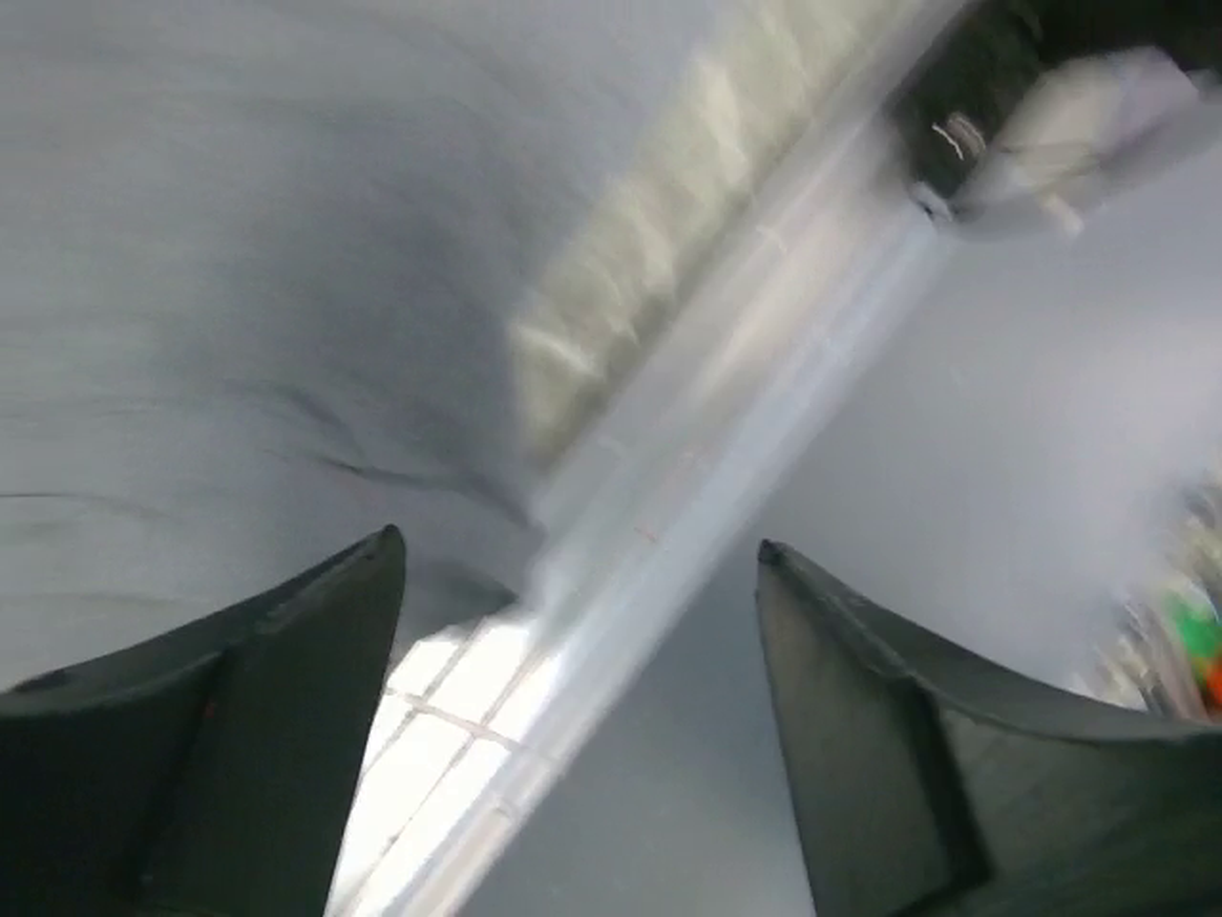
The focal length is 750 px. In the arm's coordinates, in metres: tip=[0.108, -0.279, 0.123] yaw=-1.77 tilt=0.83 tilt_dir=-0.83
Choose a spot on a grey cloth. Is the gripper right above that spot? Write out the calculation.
Grey cloth: pixel (270, 224)
Going straight down, the gripper lands at: (404, 445)
Error right in the picture: about -0.035 m
Error up in the picture: about 0.067 m
Picture right, in the arm's axes = (cos(yaw), sin(yaw)) = (cos(-1.77), sin(-1.77)) = (-0.198, -0.980)
Picture up, in the arm's axes = (-sin(yaw), cos(yaw)) = (0.980, -0.198)
Move = error right * picture right + error up * picture up = -0.035 * (-0.198, -0.980) + 0.067 * (0.980, -0.198) = (0.073, 0.021) m
Target = tip + move = (0.108, -0.279) + (0.073, 0.021) = (0.181, -0.258) m
Distance to move = sqrt(0.073^2 + 0.021^2) = 0.076 m
Lined up (within 0.02 m)? 0.076 >= 0.02, so no
